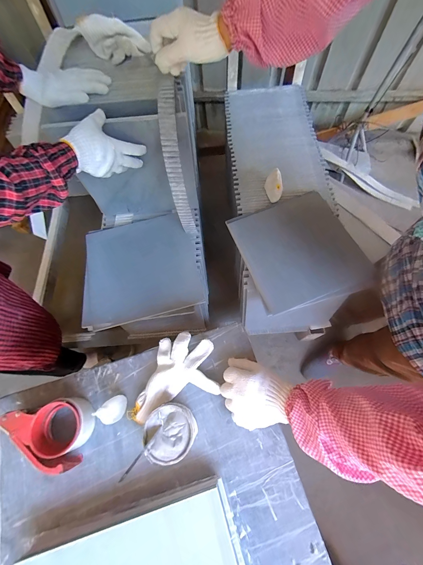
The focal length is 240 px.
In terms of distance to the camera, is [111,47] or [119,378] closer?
[119,378]

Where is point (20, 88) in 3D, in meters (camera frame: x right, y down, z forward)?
(-0.402, -0.409, 0.508)

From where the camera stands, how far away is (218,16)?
0.39m

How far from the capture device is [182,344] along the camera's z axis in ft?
1.54

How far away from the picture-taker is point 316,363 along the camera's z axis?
39.55 inches

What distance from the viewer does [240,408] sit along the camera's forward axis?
39.8cm

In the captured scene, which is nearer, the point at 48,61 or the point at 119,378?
the point at 119,378

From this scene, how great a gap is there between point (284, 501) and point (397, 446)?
0.25 meters

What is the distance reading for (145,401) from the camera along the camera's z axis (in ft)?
1.39

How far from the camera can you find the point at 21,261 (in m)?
1.21

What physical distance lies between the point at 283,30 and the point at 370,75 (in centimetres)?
138.2

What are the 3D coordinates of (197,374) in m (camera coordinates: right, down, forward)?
(-0.025, 0.171, 0.448)

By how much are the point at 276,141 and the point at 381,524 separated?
142.5 centimetres

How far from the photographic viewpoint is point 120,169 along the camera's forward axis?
55.0 cm

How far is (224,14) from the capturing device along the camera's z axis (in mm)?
371

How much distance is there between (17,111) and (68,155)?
1.04 meters

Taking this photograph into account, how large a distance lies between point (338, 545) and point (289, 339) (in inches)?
26.68

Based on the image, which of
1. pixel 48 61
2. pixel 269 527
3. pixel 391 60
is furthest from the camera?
pixel 391 60

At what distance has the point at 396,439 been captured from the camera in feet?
0.77

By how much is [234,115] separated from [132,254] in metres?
0.71

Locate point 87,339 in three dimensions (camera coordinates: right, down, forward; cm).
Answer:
(-50.0, 22.9, 96.8)

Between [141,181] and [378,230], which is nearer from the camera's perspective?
[141,181]

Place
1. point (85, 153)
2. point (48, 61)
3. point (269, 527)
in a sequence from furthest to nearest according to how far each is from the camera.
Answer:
point (48, 61)
point (85, 153)
point (269, 527)
